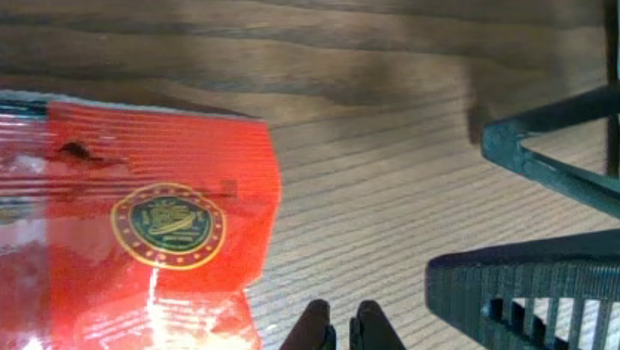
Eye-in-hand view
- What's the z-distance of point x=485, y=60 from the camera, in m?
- About 0.204 m
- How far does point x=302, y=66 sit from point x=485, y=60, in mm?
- About 88 mm
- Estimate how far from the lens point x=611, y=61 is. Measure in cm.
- About 24.3 cm
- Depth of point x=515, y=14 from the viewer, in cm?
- About 21.0 cm
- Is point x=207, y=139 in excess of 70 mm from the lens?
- Yes
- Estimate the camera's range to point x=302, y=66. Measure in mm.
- About 167 mm
